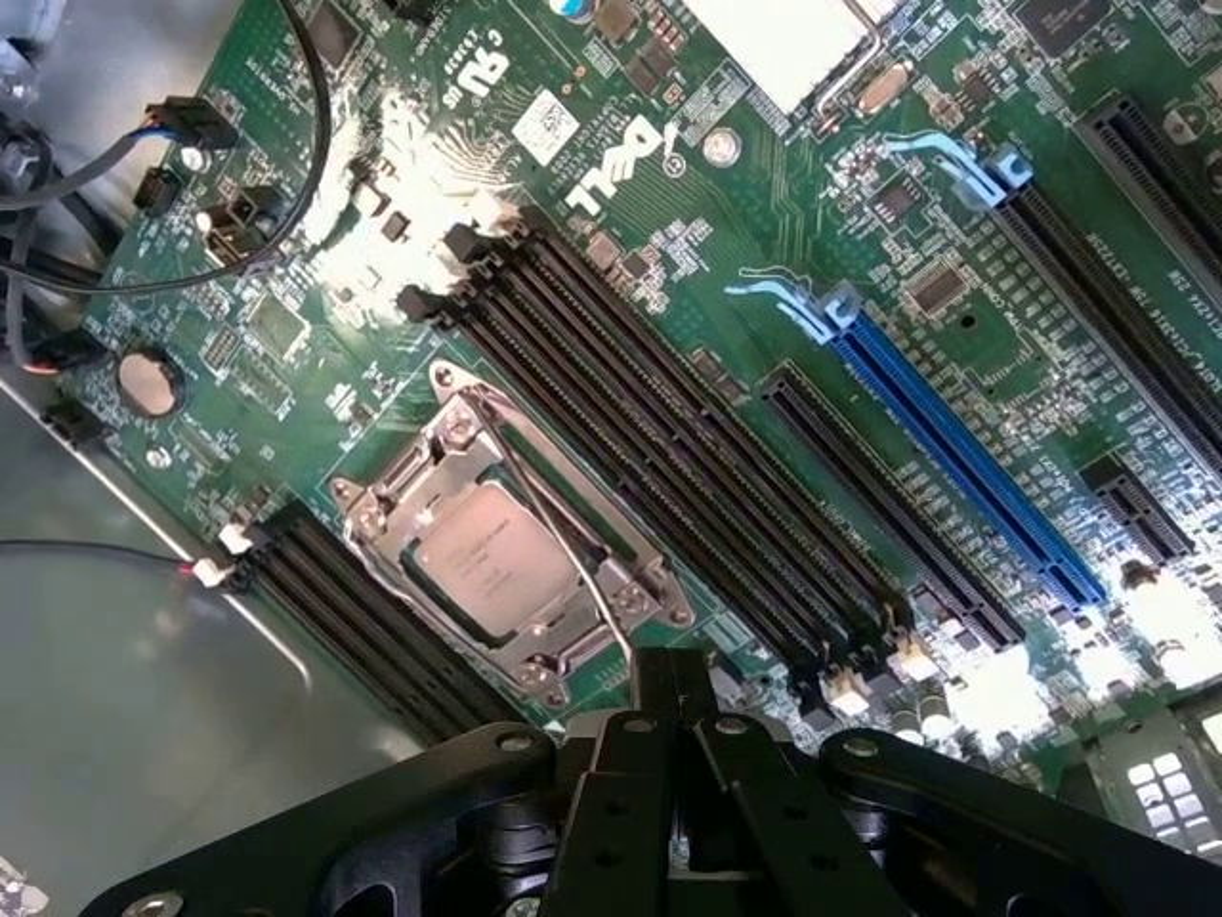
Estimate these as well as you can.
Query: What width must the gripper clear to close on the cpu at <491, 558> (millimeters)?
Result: Roughly 40 mm.
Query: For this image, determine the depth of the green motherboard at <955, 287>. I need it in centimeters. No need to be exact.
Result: Roughly 17 cm from the viewpoint.
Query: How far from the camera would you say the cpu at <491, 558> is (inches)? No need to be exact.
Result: Roughly 9 in from the viewpoint.
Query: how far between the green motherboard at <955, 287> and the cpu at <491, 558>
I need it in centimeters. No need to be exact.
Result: Somewhere around 14 cm.
